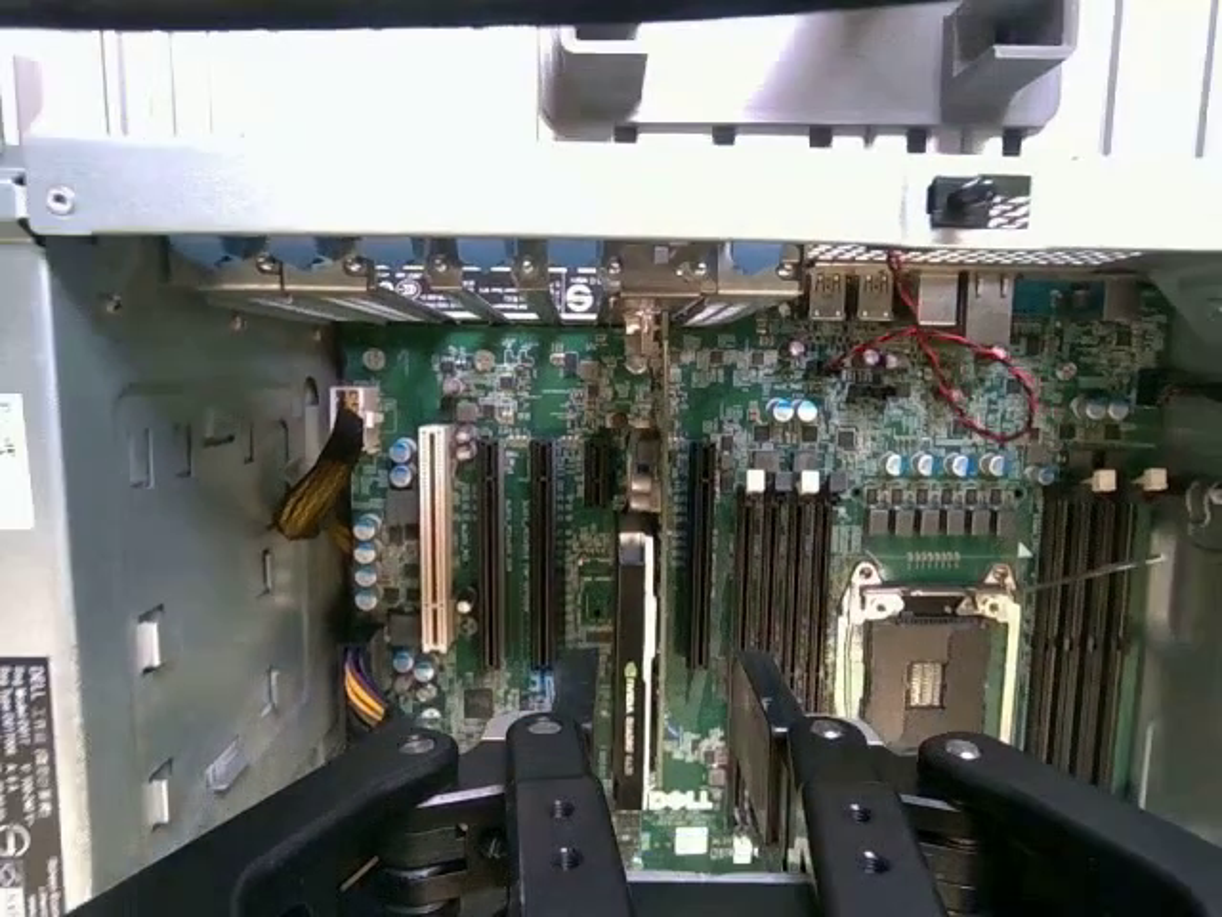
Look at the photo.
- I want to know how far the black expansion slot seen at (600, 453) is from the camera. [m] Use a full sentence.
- From the viewpoint of this photo, the black expansion slot seen at (600, 453) is 0.286 m away.
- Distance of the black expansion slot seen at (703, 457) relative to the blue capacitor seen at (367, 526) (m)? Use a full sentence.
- The estimated distance from the black expansion slot seen at (703, 457) to the blue capacitor seen at (367, 526) is 0.130 m.
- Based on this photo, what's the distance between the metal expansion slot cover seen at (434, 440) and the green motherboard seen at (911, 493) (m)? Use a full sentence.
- The straight-line distance between the metal expansion slot cover seen at (434, 440) and the green motherboard seen at (911, 493) is 0.187 m.
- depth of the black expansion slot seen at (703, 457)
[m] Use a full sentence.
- The range from the camera to the black expansion slot seen at (703, 457) is 0.287 m.
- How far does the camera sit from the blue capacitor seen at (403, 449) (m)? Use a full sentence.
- The depth at the blue capacitor seen at (403, 449) is 0.283 m.
